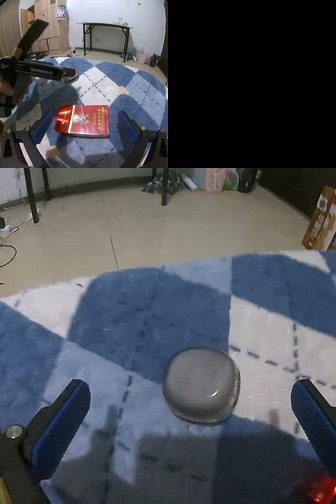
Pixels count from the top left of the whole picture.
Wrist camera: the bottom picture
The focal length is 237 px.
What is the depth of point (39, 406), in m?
0.141
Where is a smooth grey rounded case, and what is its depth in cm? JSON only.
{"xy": [202, 389], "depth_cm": 13.8}
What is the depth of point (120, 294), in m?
0.209
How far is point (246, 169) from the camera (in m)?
1.661
